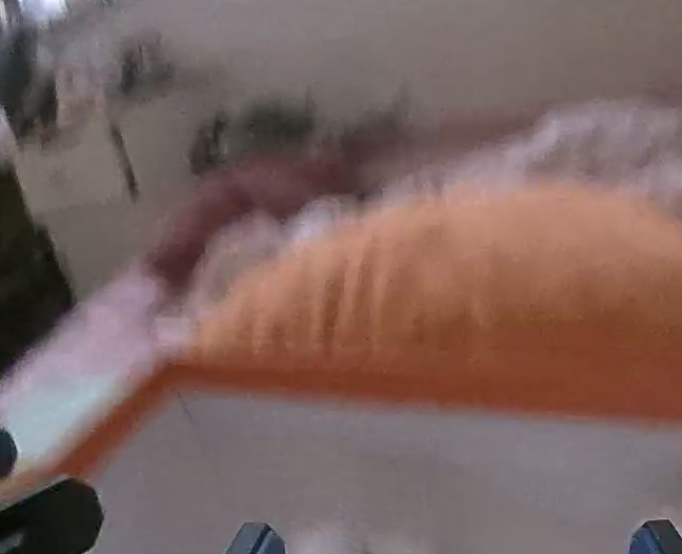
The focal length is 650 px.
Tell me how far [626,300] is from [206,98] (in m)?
1.507

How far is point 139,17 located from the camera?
166.5cm

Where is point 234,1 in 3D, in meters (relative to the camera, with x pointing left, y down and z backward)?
(0.292, -0.704, -1.542)

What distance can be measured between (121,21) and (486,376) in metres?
1.807

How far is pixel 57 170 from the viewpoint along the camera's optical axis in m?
1.443

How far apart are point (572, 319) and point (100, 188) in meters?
1.325

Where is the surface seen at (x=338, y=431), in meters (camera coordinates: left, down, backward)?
(0.002, 0.057, -0.238)

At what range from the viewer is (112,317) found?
109.1 cm

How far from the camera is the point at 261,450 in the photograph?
242 mm

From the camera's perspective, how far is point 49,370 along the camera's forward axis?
0.972 meters

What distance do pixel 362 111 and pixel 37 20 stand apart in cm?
120.7

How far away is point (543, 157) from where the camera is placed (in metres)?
0.862

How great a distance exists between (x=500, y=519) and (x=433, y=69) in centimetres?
135.7

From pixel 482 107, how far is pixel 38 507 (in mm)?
1403

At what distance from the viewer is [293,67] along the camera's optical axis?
1557 mm

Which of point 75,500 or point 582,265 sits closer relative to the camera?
point 75,500

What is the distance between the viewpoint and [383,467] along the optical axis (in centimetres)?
22.0

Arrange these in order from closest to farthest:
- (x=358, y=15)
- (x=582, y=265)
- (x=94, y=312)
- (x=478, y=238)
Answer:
1. (x=582, y=265)
2. (x=478, y=238)
3. (x=94, y=312)
4. (x=358, y=15)

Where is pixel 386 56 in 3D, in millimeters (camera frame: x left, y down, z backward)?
(-91, -516, -1451)

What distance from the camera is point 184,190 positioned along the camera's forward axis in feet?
5.005

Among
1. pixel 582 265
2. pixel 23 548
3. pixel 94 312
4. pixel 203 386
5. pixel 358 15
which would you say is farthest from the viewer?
pixel 358 15

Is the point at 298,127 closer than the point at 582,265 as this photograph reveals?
No

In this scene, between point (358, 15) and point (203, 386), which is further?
point (358, 15)
